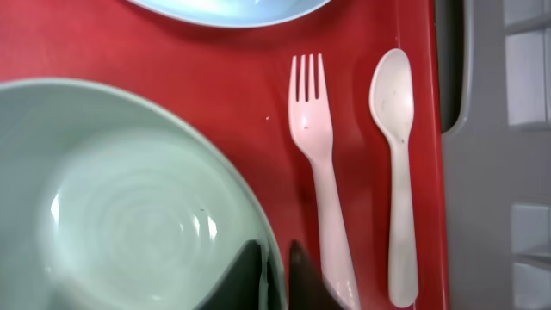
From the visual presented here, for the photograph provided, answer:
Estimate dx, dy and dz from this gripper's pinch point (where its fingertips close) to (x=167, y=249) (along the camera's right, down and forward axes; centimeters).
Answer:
(-4.8, 0.9, 3.1)

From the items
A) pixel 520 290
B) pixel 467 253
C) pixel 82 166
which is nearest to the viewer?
pixel 82 166

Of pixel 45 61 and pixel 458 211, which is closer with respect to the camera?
pixel 45 61

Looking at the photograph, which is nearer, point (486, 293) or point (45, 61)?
point (45, 61)

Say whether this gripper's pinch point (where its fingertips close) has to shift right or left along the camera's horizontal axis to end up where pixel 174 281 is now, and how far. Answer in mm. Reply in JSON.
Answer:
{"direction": "left", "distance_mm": 46}

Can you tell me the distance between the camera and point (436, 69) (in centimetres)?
17.4

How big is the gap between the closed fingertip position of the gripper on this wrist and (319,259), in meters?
0.076

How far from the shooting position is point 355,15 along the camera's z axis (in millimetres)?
170

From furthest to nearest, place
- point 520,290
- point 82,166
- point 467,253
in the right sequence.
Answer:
1. point 467,253
2. point 520,290
3. point 82,166

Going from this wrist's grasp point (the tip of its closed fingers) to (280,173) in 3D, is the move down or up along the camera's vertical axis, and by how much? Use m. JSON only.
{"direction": "up", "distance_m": 0.024}

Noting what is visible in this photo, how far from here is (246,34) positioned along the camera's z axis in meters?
0.149

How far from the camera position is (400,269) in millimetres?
171

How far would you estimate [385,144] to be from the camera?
175 millimetres

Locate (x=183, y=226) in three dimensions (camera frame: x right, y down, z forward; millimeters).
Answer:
(-42, 32, 125)

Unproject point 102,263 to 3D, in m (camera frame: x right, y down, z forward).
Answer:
(-0.076, 0.047, 0.121)

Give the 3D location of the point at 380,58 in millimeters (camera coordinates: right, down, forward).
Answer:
(66, -61, 175)

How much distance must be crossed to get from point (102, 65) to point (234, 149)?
0.073 meters

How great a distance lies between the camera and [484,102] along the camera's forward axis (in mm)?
151

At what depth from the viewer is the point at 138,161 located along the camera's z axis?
118 millimetres

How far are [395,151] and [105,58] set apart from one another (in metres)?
0.162

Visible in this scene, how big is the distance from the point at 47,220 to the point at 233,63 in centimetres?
10.9

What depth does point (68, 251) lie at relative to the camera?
116 millimetres

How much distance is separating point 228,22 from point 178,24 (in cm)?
2.7

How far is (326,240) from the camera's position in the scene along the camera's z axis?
0.156 meters

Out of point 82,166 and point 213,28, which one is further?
point 213,28

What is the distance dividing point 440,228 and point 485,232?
2.5cm

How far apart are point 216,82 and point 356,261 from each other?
132mm
